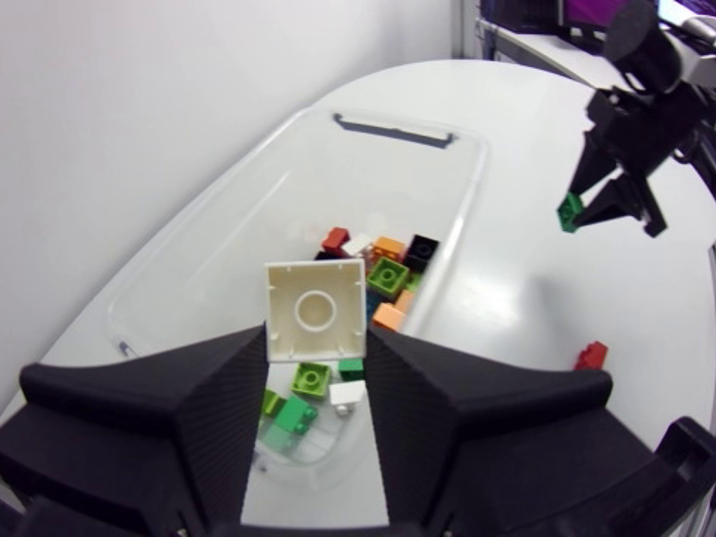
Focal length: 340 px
Tell me how far into the scene the surface at x=328, y=151 sits, measured from the camera. Report lengths in mm. No need to be exact.
=> 336 millimetres
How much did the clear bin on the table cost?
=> can't tell from the photo
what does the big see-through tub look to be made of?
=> clear plastic
Need to know if the white duplo brick near x=316, y=308 is further from the camera than the surface at x=585, y=258.
=> no
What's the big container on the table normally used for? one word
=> Storage
Next: the surface at x=564, y=81 or the surface at x=126, y=132, which is closer to the camera?
=> the surface at x=126, y=132
